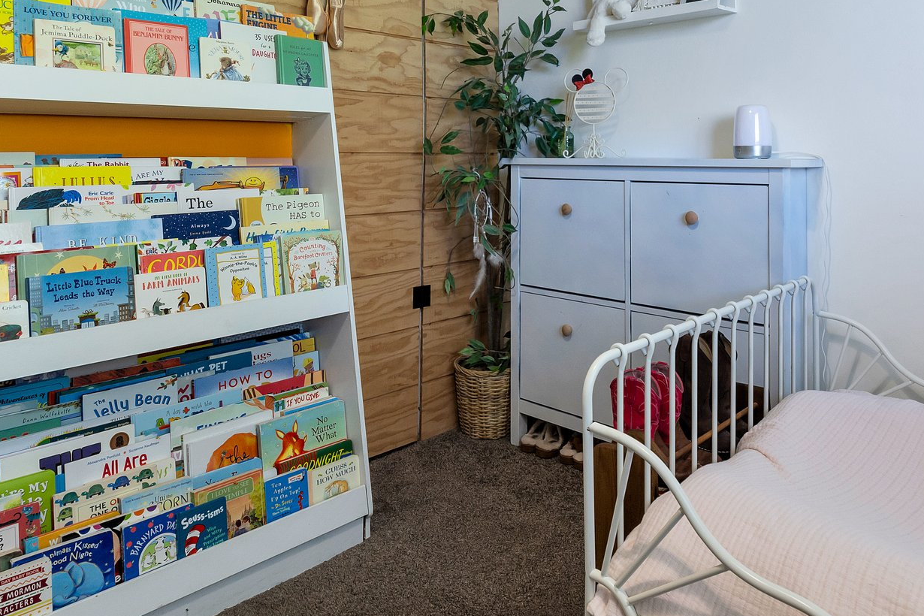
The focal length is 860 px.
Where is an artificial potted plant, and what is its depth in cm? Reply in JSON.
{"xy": [488, 191], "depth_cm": 321.9}
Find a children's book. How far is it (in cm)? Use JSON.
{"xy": [64, 450], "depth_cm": 193.2}
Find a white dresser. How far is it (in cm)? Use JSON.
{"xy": [640, 256], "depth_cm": 263.7}
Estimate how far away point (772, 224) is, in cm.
233.6
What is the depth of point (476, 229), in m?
3.116
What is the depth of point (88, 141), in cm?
219.6
